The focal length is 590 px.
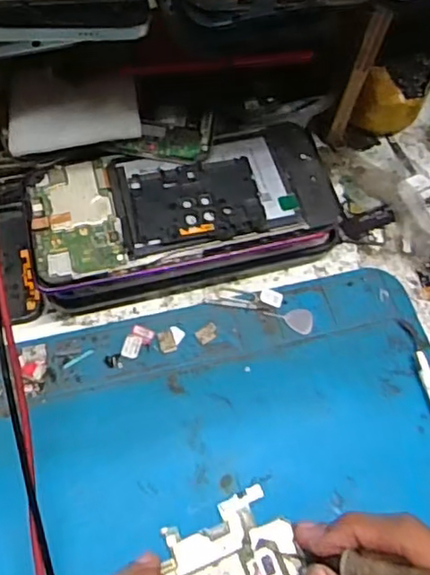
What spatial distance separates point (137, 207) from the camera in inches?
12.03

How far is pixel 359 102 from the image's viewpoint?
371 mm

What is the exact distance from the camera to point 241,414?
324mm

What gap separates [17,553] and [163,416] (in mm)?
91

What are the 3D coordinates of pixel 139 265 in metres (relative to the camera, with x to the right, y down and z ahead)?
(-0.039, -0.011, 0.300)

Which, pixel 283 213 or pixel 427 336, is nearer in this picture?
pixel 283 213

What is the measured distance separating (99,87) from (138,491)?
0.212 meters

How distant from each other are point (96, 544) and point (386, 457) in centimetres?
14.9

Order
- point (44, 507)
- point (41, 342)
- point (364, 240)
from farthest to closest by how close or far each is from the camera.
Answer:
point (364, 240) > point (41, 342) > point (44, 507)

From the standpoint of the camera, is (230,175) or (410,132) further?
(410,132)

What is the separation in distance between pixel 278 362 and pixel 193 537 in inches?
3.79

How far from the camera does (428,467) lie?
0.321m

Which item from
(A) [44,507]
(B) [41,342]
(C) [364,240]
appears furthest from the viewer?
(C) [364,240]

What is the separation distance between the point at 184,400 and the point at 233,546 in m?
0.071

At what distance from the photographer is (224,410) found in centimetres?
32.4

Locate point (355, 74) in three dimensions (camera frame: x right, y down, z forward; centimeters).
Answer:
(8.3, -12.6, 34.0)

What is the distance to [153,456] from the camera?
0.313 metres

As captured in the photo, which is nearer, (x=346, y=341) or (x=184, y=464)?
(x=184, y=464)

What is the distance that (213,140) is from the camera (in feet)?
1.084

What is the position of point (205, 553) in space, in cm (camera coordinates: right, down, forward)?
(-0.5, 12.1, 29.4)

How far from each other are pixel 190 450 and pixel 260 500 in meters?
0.041

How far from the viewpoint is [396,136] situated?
0.407 metres

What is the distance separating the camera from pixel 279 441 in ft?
1.054
